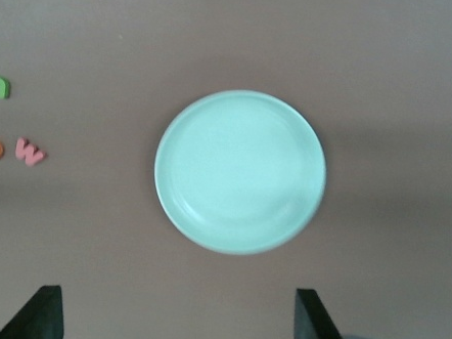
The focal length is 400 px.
teleop check: sideways distance from claw to the blue plate seen at (240, 164)? -> 5.3 cm to the right
How far forward must the end effector still travel before its fingertips draw even with the blue plate seen at (240, 164)? -> Approximately 32.0 cm
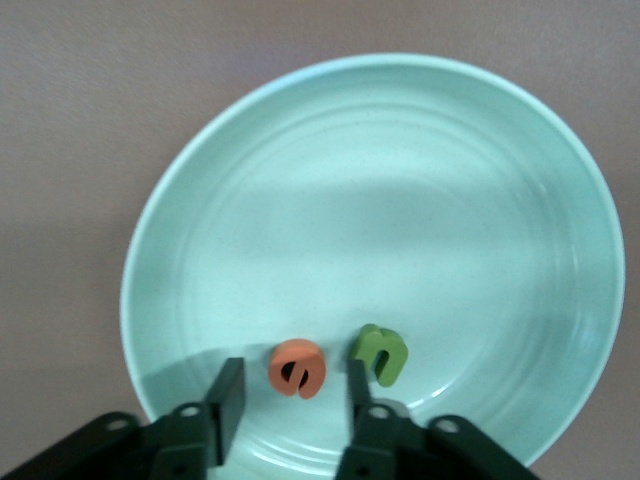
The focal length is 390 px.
teleop check: sideways distance from claw to the blue plate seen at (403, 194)? -> 4.5 cm to the right
How far forward must the end effector still travel before its fingertips draw even with the blue plate? -> Approximately 0.6 cm
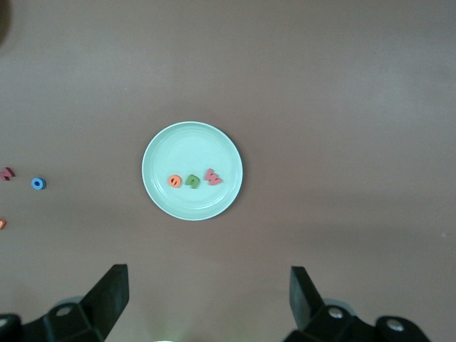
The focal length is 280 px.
teleop check: sideways distance from claw to the blue plate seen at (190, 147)? -> 6.4 cm to the left
How far forward must the end effector still travel before its fingertips draw even with the blue plate? -> Approximately 40.0 cm
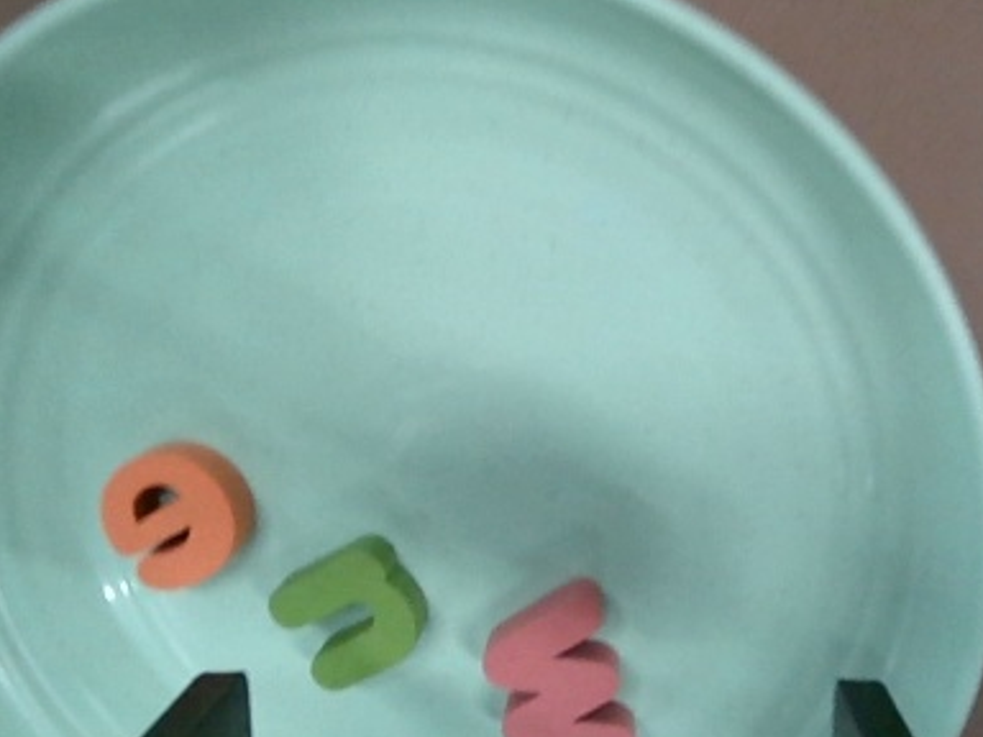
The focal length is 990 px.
teleop check: sideways distance from claw to the green plate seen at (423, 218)? -> 2.2 cm to the left
How far forward must the end effector still travel before its fingertips draw even with the green plate? -> Approximately 1.7 cm
